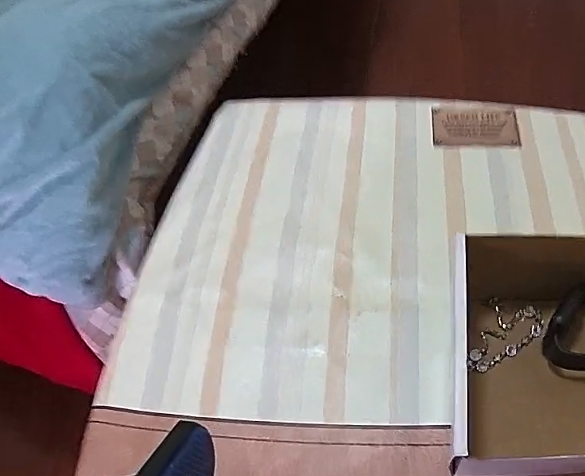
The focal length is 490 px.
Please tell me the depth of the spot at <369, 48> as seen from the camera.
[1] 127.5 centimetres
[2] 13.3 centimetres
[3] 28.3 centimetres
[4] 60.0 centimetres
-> 1
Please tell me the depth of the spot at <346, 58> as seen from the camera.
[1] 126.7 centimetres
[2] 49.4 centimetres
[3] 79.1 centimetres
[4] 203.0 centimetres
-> 1
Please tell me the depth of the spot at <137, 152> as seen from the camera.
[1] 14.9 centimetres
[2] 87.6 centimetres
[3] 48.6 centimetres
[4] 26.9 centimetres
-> 3
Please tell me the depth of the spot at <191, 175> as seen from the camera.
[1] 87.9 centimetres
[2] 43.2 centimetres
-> 2
